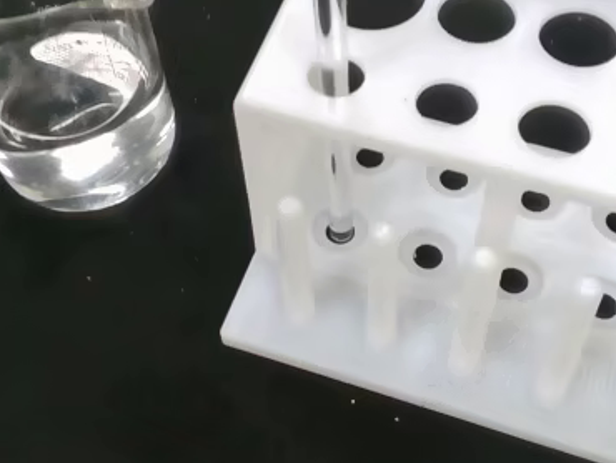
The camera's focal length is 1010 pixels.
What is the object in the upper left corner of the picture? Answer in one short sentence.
It is a clear glass container with colourless liquid in it.
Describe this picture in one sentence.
A white rack holding a clear glass tube stands on a black surface, with a glass container of clear liquid at the upper left.
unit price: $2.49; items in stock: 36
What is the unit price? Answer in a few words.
$2.49
Estimate how far from the lens the white test tube rack at x=565, y=252 is.
0.333 meters
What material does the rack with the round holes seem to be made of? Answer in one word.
Plastic
